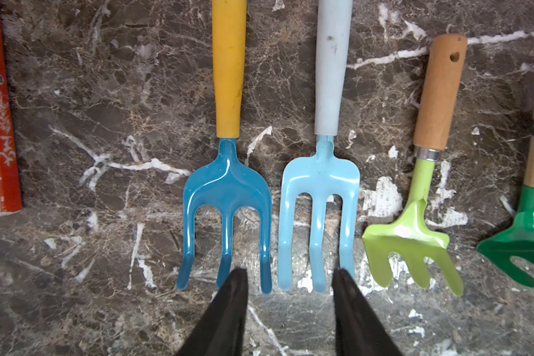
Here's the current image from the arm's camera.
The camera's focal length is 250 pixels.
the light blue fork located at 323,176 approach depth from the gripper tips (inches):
4.0
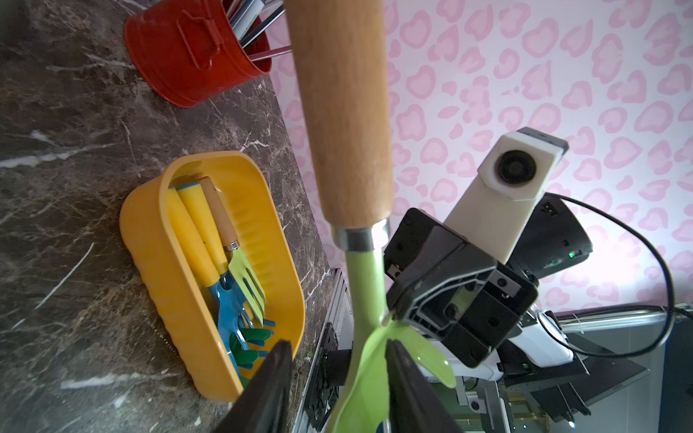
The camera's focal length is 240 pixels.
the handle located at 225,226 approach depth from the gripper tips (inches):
7.7
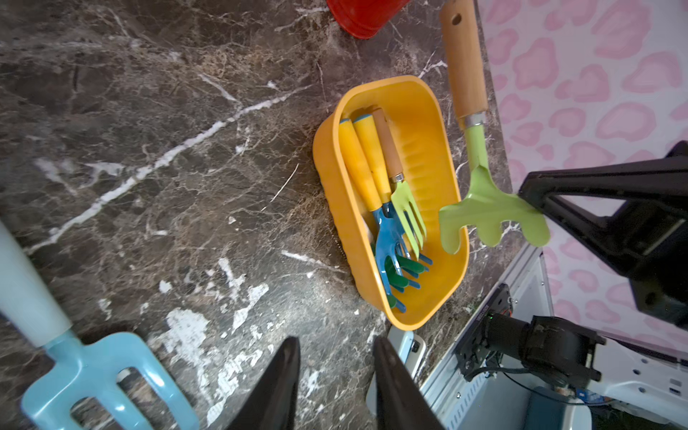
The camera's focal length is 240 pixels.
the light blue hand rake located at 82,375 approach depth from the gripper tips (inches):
1.5
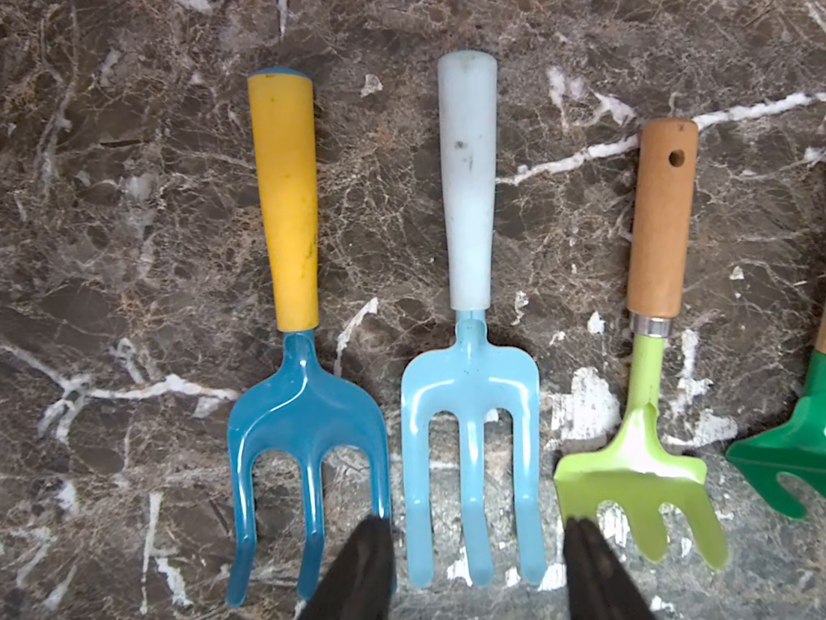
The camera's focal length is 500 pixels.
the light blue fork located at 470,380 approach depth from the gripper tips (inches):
4.6
